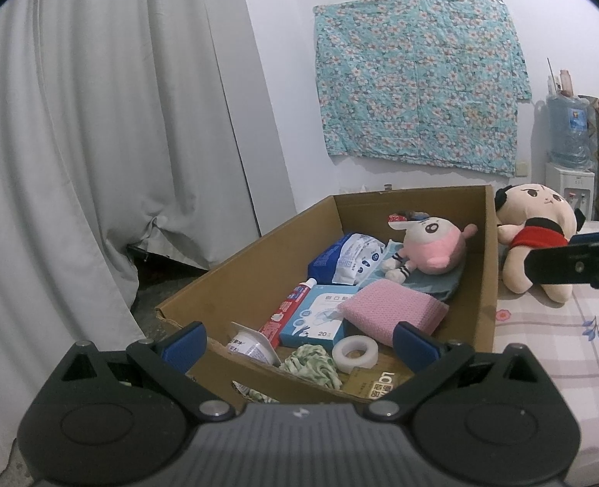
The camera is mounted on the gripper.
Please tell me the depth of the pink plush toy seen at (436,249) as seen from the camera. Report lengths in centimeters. 35.2 cm.
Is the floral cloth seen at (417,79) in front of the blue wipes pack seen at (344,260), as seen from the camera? No.
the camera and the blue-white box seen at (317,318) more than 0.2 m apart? Yes.
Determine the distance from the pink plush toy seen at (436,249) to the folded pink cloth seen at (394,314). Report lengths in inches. 4.9 in.
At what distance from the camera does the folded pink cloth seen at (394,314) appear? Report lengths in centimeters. 29.2 cm.
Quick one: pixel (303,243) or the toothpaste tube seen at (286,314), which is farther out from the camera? Pixel (303,243).
